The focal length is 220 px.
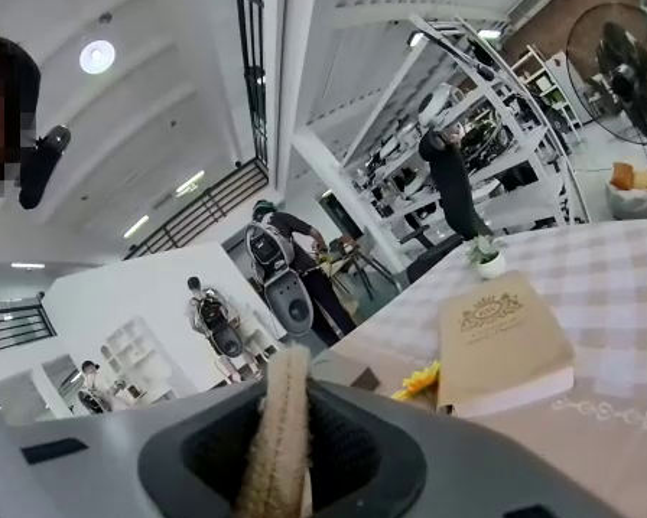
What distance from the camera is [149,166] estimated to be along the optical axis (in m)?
4.856

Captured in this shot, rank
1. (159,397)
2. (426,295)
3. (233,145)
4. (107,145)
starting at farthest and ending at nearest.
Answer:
(233,145) > (107,145) > (159,397) > (426,295)

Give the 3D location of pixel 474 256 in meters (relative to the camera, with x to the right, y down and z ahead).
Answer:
(0.306, -0.009, 0.409)

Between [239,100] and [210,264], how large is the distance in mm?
4228

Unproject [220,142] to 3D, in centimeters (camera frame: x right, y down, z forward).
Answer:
(-326.8, -392.9, 624.4)

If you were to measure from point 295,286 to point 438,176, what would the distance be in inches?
46.41

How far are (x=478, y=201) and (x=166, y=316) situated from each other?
4.522 metres

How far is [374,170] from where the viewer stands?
85.62 inches

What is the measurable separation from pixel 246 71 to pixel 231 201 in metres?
2.795

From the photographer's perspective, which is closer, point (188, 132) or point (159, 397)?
point (159, 397)

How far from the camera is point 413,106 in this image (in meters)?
2.076

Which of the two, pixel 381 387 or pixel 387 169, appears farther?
pixel 387 169

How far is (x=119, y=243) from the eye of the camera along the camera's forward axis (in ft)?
19.516

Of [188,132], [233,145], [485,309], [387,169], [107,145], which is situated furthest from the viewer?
[233,145]

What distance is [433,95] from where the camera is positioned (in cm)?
129.6

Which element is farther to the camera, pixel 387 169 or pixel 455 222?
pixel 387 169

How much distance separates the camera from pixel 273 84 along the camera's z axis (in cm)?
196.9

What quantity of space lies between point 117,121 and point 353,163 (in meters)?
5.207

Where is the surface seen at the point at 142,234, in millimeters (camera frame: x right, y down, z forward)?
(-6904, -1064, 6685)

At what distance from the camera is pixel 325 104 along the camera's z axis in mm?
2999

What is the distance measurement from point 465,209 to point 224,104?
536.3 cm

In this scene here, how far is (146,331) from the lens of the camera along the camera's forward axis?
2703 mm

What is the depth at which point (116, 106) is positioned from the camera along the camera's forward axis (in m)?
2.848
